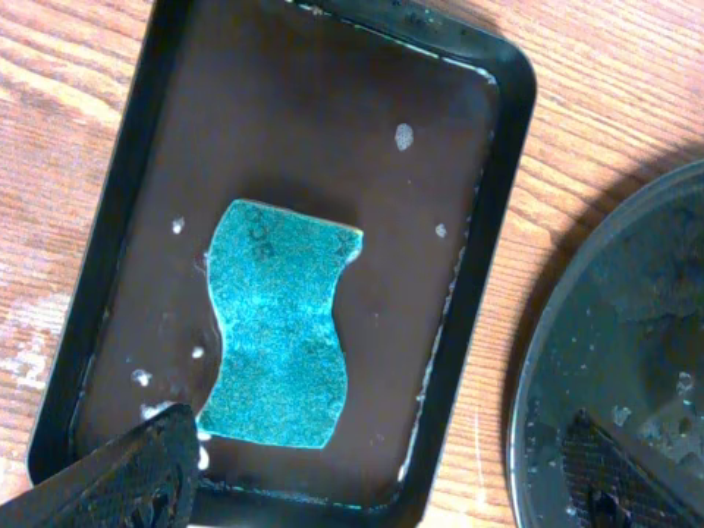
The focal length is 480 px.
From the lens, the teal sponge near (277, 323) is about twenty-six centimetres away.
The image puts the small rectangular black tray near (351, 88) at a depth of twenty-six centimetres.
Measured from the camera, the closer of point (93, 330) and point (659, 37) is point (93, 330).
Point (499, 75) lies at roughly twenty-six centimetres from the camera.
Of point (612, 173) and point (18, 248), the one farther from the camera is point (612, 173).
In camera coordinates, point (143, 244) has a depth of twenty-five centimetres.
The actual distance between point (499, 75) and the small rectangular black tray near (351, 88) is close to eight centimetres.
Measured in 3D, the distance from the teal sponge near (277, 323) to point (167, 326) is six centimetres.
